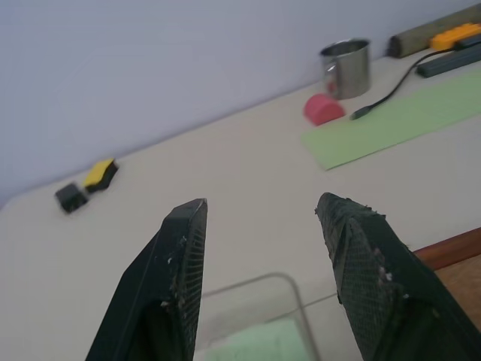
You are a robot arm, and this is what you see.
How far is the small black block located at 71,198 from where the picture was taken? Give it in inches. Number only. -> 19
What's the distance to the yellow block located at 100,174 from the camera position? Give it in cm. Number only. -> 53
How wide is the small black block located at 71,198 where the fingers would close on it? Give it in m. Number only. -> 0.04
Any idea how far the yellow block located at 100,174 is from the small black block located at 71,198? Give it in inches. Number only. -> 3
